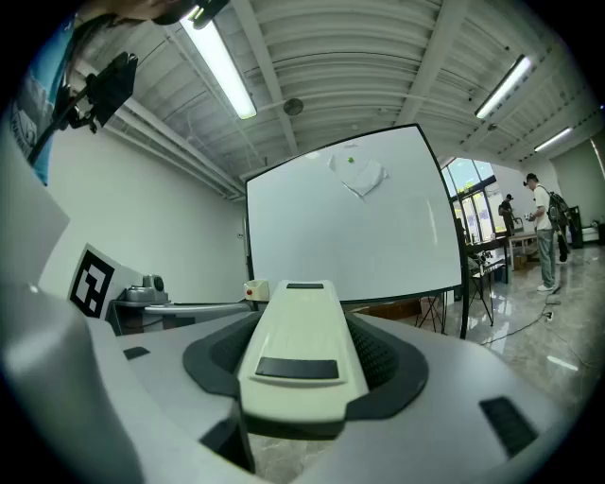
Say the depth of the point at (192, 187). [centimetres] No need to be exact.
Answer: Approximately 183 cm.
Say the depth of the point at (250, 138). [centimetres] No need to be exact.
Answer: Approximately 176 cm.
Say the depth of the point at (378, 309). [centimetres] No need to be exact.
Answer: Approximately 175 cm.
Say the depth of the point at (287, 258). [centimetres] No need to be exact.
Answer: Approximately 83 cm.
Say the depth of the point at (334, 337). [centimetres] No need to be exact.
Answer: Approximately 7 cm.
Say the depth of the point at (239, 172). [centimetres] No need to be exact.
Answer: Approximately 236 cm.
